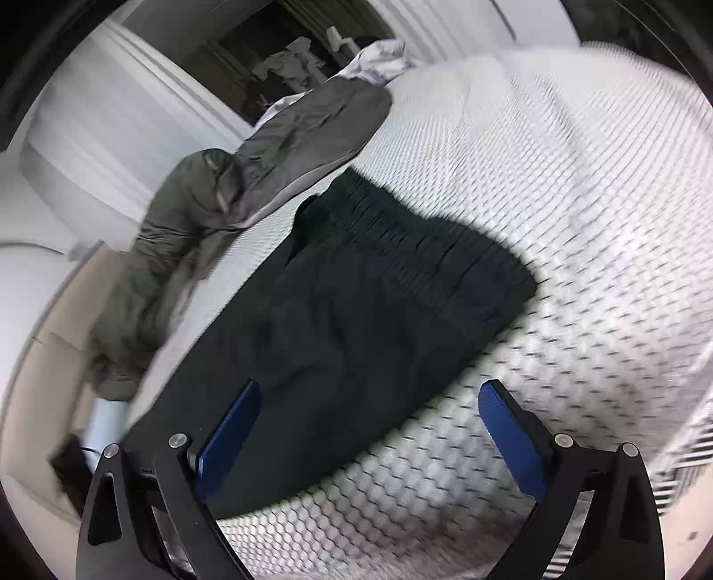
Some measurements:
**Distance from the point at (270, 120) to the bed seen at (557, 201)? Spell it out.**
one hundred centimetres

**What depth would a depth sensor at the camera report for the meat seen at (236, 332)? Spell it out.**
not in the image

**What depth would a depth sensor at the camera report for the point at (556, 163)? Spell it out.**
fourteen centimetres

